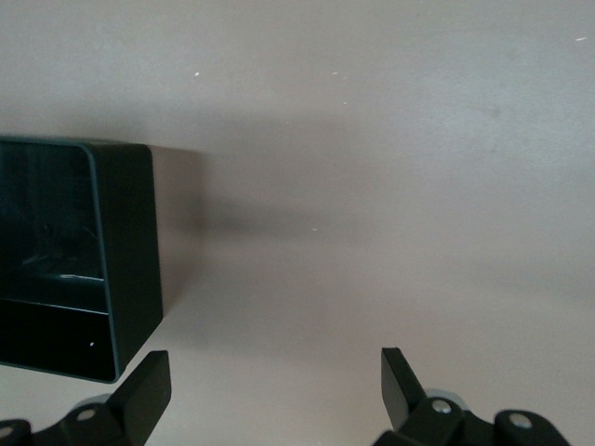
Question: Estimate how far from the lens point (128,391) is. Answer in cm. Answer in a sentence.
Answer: From the viewpoint of this photo, point (128,391) is 11.7 cm away.

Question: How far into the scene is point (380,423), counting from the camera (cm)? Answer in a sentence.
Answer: Relative to the camera, point (380,423) sits at a depth of 43.4 cm.

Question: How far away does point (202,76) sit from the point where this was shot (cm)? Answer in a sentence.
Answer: From where the picture was taken, point (202,76) is about 35.9 cm away.

